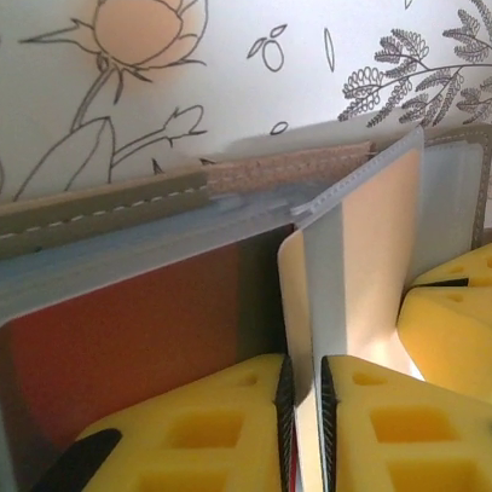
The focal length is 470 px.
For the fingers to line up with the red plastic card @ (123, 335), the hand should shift 27mm left.
